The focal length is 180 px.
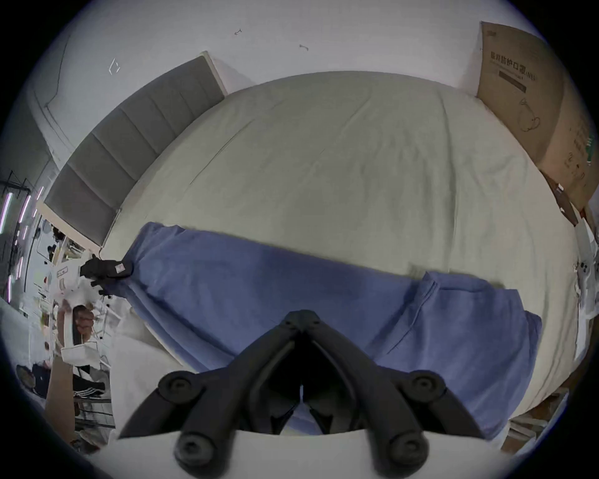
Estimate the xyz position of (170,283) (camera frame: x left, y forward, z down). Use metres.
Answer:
(0.186, 0.209, 0.063)

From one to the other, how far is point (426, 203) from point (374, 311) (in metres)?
0.153

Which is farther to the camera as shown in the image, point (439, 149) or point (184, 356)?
point (439, 149)

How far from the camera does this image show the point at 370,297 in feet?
0.500

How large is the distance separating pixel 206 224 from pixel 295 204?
5.83 inches

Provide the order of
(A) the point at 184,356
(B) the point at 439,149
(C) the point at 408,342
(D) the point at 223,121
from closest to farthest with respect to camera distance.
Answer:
(C) the point at 408,342 < (A) the point at 184,356 < (B) the point at 439,149 < (D) the point at 223,121

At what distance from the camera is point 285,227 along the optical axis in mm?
218

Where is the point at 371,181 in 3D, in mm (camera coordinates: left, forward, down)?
(-98, 221, -80)

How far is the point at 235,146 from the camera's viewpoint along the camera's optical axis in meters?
0.362

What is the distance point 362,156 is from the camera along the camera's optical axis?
24.8cm

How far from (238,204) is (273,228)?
81 mm

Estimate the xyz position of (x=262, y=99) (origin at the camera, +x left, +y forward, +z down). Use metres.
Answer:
(0.145, 0.540, -0.549)

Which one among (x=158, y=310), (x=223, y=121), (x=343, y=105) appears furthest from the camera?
(x=223, y=121)

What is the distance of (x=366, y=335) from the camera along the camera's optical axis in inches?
5.35

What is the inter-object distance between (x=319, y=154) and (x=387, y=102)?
302mm

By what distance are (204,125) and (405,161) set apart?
29.04 inches

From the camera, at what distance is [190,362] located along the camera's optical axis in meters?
0.147

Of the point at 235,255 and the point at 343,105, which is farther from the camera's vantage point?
the point at 343,105

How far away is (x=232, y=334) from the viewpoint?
16.2 centimetres

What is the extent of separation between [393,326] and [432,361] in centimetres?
6.1

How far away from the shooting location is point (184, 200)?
1.023ft

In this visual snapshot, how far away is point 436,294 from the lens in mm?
135
